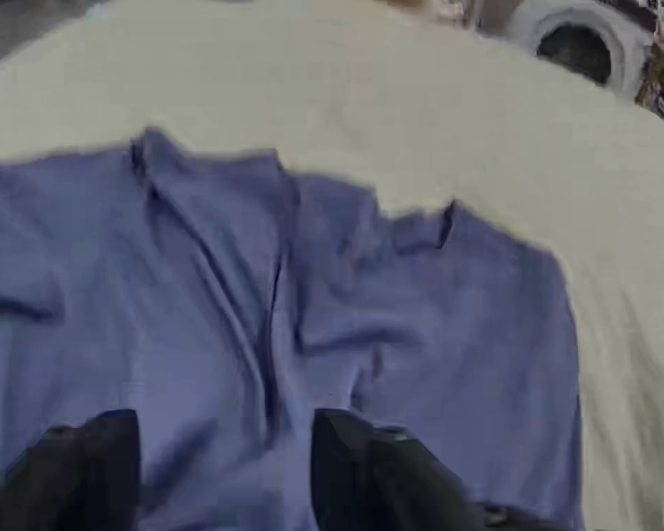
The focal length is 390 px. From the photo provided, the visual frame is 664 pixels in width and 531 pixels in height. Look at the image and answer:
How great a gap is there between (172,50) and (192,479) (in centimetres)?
49.0

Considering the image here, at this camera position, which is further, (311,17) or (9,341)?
(311,17)

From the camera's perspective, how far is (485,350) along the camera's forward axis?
256 mm

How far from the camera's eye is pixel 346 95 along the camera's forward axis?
16.84 inches

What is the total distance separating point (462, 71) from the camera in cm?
57.8

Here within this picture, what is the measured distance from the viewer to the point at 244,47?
469 millimetres

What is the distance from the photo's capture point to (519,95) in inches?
22.57

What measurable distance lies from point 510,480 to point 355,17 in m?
0.744

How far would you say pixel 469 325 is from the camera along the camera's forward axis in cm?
26.4

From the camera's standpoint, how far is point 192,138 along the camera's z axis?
32.3 cm

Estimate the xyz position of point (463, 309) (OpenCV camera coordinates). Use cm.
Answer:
(9.3, 3.1, 27.2)

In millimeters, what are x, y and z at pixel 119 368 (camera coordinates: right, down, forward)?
(-108, 56, 180)

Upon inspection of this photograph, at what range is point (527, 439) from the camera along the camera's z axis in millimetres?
223

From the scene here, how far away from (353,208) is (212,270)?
11.3 cm

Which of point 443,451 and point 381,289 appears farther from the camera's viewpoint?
point 381,289

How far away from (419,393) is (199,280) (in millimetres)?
148

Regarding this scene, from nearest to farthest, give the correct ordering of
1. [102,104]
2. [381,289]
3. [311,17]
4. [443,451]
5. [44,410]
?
[44,410] < [443,451] < [381,289] < [102,104] < [311,17]

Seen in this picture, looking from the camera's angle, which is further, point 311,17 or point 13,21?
point 13,21

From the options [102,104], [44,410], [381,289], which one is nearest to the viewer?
[44,410]

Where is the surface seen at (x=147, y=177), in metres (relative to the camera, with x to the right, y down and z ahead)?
(-0.128, -0.062, 0.250)

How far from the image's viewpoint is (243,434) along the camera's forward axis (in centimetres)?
18.6

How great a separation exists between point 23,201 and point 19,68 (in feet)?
1.021

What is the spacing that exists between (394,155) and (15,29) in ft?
10.008
